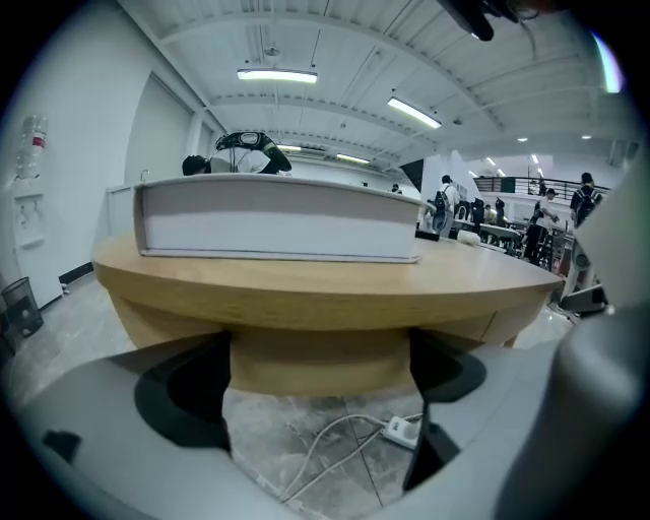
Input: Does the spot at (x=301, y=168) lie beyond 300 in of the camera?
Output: no
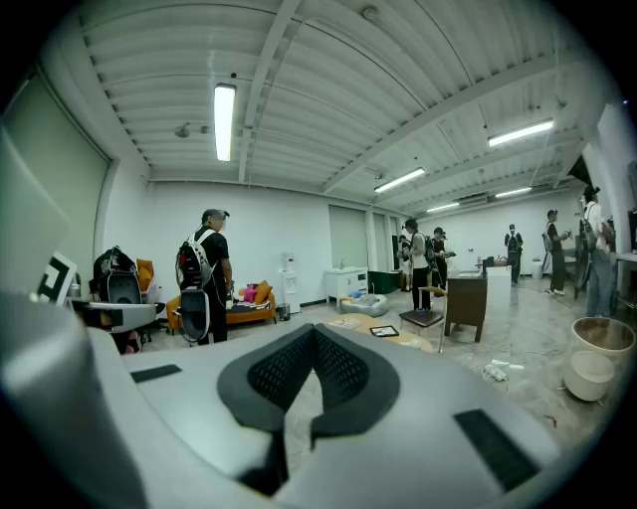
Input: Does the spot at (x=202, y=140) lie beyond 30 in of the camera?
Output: yes
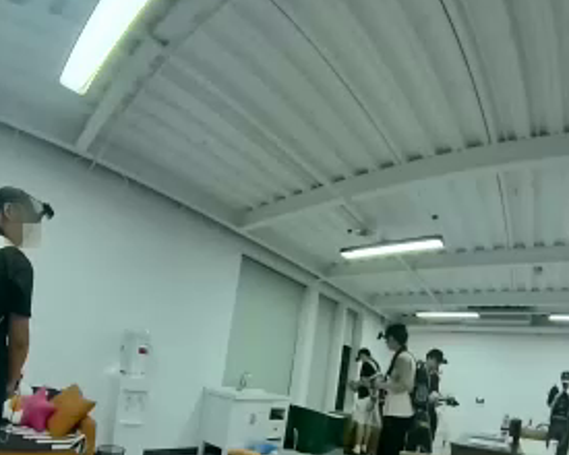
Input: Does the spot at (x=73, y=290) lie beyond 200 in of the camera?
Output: no
